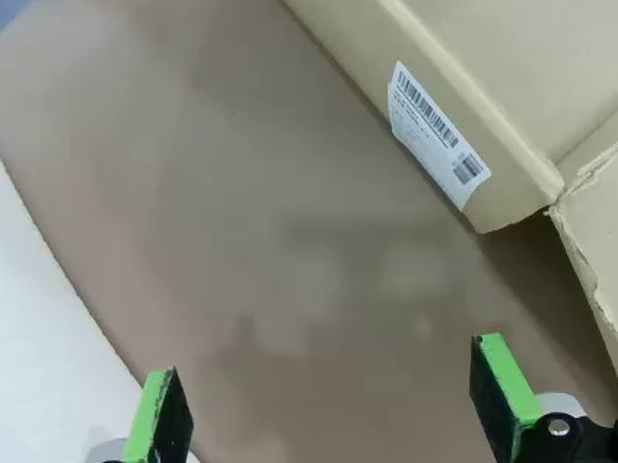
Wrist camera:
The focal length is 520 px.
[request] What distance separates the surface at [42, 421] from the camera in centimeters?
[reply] 16.9 centimeters
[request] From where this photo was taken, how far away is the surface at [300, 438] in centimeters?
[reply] 24.9 centimeters
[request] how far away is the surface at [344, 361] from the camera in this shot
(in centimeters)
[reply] 24.9 centimeters
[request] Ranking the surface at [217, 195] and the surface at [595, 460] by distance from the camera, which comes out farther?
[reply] the surface at [217, 195]
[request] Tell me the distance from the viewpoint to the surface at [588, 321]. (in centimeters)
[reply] 23.5 centimeters
